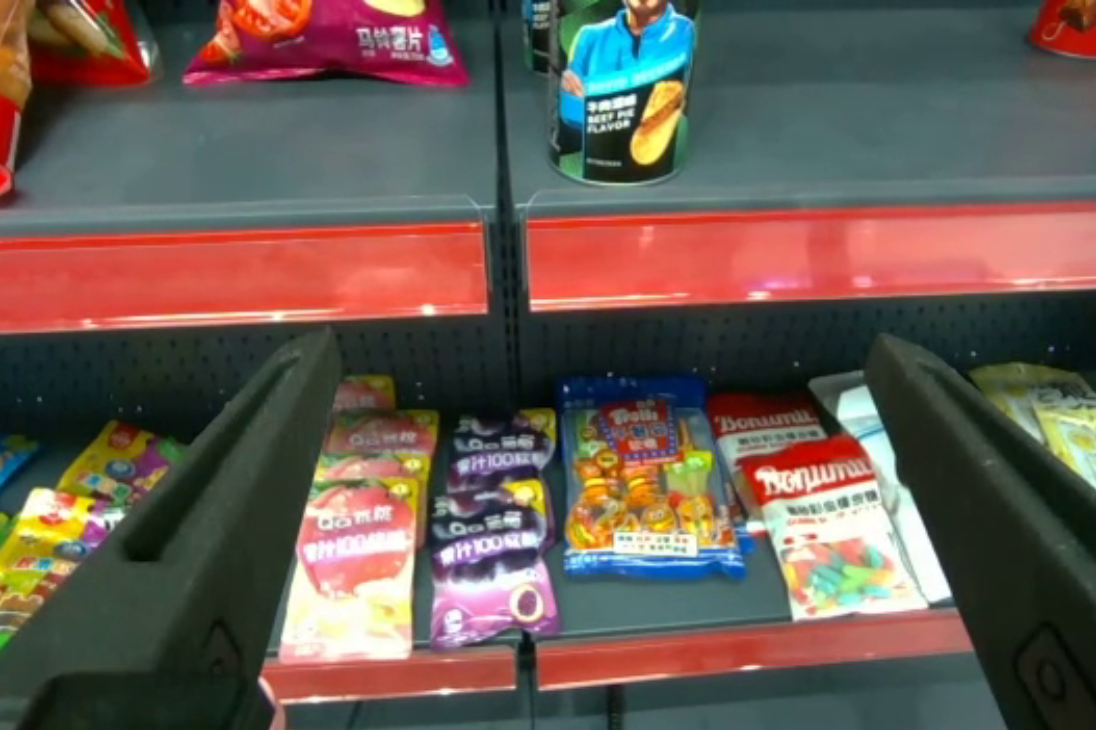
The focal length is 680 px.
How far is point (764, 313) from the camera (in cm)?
73.5
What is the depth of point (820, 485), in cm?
65.2
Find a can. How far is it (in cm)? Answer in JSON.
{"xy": [620, 40], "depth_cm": 26.9}
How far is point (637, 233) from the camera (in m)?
0.29
